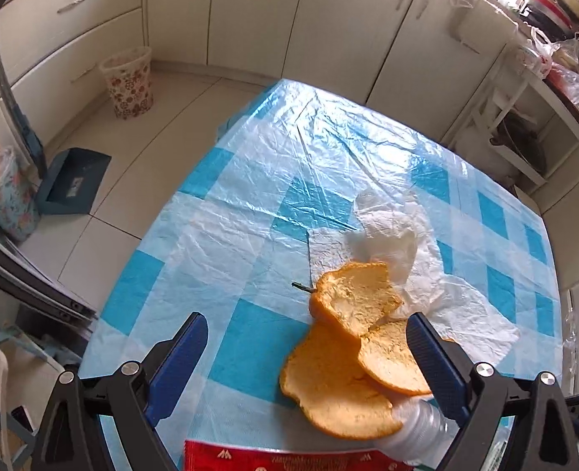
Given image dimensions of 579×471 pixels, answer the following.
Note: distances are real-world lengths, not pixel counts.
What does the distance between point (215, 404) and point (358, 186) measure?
0.672 feet

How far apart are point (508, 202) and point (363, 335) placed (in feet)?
1.05

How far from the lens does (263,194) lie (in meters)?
0.20

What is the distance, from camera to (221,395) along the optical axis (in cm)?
12.6

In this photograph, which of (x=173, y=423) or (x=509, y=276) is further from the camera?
(x=509, y=276)

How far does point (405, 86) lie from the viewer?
31.19 inches

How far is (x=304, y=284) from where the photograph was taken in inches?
6.77

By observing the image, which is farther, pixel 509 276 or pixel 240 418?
pixel 509 276

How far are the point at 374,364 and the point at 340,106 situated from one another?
281 mm

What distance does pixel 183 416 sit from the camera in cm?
11.4

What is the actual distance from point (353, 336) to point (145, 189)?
2.466ft

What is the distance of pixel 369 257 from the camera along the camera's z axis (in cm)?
17.7

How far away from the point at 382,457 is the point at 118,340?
186mm

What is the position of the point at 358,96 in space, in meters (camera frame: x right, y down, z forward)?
(0.270, -0.565, 0.907)

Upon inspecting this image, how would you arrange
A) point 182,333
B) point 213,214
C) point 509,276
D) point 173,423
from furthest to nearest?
point 509,276
point 213,214
point 173,423
point 182,333

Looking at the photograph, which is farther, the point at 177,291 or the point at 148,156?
the point at 148,156

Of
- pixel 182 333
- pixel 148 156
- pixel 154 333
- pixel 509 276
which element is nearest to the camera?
pixel 182 333

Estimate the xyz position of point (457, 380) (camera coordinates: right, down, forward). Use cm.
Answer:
(5.2, 4.5, 5.9)

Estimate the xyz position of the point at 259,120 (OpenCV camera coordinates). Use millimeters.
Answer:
(-32, -117, 245)

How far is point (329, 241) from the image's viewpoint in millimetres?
190

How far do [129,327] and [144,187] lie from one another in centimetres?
67.0

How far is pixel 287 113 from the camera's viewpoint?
0.26 metres

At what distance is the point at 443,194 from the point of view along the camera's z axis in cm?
24.7
